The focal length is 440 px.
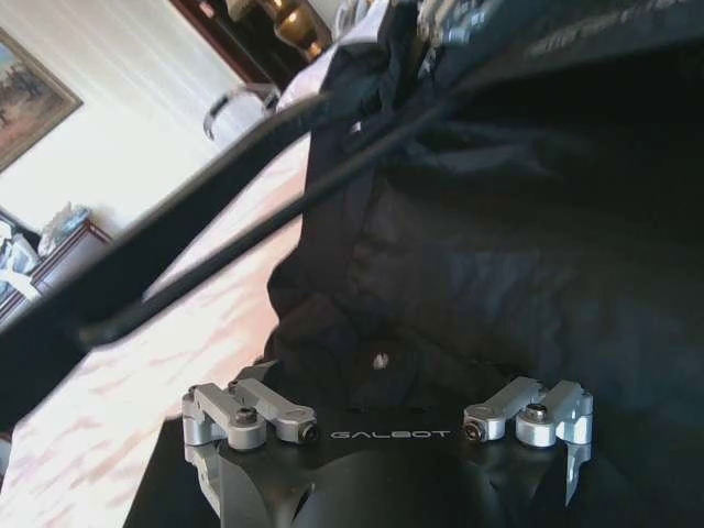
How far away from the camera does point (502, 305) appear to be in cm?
24.3

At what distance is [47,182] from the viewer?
2.767 meters

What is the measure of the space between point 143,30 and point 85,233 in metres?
1.592

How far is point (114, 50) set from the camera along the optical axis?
9.661 ft

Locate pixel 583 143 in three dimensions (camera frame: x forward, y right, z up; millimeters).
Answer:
(281, 150, 82)

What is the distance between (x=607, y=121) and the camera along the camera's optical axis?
27.7cm

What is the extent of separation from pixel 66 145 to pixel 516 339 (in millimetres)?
3354

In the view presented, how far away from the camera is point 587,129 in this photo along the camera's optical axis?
0.932ft

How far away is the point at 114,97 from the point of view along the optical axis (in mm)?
2955

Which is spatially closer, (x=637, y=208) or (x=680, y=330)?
(x=680, y=330)

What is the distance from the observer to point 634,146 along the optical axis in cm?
25.3

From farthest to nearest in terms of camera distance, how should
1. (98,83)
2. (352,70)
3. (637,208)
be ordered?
(98,83) → (352,70) → (637,208)

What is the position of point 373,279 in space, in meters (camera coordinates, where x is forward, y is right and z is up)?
(0.324, 0.015, -0.008)

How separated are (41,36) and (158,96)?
72.3 centimetres

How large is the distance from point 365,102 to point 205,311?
1.256ft

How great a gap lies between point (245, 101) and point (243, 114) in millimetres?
108

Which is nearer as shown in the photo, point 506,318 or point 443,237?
point 506,318

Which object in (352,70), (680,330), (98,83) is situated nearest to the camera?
(680,330)

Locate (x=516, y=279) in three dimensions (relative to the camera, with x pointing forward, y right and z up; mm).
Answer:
(244, 92, -6)

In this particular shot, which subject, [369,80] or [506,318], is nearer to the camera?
[506,318]

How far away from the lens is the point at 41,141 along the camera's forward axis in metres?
2.739

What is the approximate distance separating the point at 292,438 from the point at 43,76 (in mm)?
3479

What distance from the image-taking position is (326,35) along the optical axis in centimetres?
235.4
